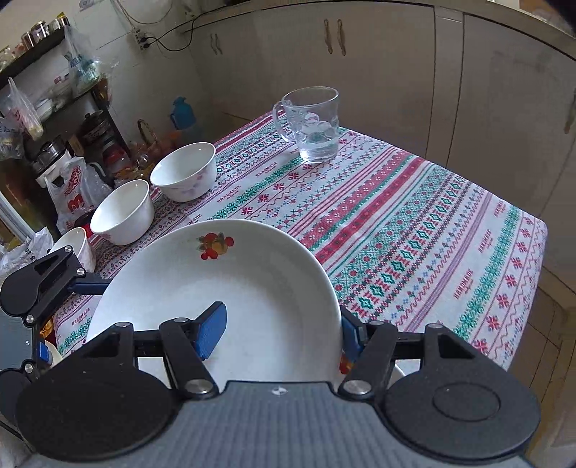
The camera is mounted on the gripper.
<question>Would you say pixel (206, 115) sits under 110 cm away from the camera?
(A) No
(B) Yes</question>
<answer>(A) No</answer>
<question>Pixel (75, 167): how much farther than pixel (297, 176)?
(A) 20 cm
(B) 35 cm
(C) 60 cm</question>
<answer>(C) 60 cm</answer>
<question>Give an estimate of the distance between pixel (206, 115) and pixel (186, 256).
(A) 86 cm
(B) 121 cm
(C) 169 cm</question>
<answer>(C) 169 cm</answer>
